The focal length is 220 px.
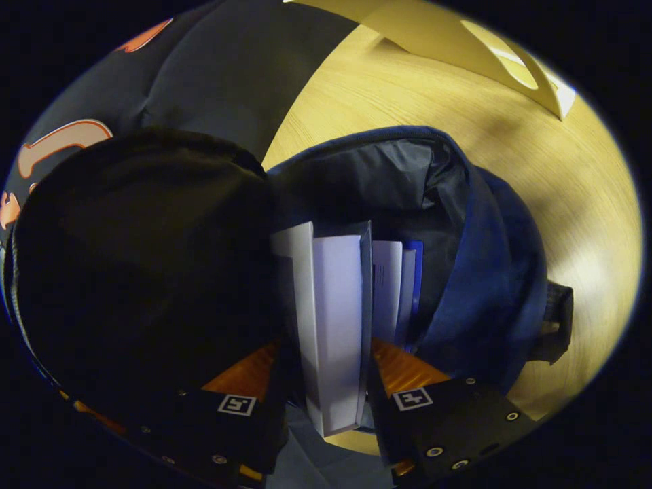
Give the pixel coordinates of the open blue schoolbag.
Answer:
(491, 285)

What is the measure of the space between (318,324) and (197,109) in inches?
18.86

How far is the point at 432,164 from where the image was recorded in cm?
12.0

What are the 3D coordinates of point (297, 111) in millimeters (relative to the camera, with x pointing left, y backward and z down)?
(55, -377, -323)

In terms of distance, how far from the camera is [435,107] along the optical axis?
14.7 cm

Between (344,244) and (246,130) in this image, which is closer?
(344,244)

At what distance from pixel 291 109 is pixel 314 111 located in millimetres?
126

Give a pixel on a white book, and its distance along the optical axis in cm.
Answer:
[331, 326], 9.1 cm

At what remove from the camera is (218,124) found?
0.36m

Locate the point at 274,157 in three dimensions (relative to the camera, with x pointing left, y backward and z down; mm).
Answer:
(120, -464, -236)

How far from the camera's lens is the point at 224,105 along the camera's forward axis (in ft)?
1.04

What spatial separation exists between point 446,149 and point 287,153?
36.5cm

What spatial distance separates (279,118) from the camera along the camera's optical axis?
421 mm

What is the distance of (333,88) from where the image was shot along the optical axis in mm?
278

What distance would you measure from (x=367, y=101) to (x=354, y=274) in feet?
0.86

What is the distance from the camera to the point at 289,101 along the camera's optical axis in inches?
15.22

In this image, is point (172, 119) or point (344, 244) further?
point (172, 119)

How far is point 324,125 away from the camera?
29.9 centimetres

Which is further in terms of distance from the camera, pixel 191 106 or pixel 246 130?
pixel 246 130
